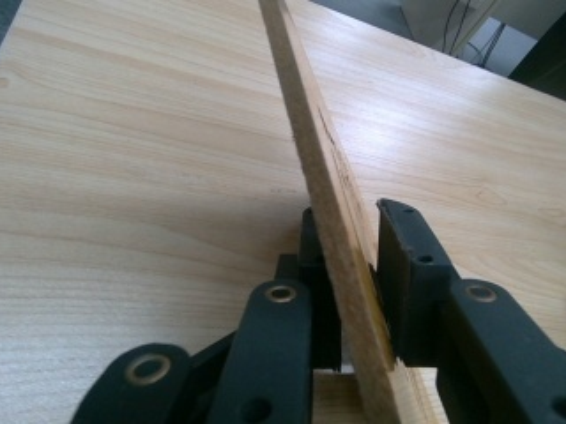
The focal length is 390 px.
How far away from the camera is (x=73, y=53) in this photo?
201 mm

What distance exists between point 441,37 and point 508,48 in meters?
0.43

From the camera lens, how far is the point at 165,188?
0.18m

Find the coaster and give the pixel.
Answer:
(324,166)

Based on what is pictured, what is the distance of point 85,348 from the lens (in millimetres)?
133

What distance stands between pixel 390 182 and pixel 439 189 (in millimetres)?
42

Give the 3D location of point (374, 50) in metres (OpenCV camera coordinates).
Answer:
(0.079, -0.140, 0.325)

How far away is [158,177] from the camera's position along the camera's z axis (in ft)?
0.59

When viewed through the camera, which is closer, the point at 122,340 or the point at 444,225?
the point at 122,340

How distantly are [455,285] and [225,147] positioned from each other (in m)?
0.15

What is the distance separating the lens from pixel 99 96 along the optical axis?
0.632 ft

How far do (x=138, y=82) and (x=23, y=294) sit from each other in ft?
0.39

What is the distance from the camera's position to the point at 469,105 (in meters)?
0.34

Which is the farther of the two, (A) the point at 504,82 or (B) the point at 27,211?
(A) the point at 504,82

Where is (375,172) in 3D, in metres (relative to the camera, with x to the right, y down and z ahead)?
(0.059, -0.025, 0.238)

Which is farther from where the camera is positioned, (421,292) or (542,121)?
(542,121)

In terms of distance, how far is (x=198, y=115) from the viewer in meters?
0.21

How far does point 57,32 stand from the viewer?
20.5 centimetres
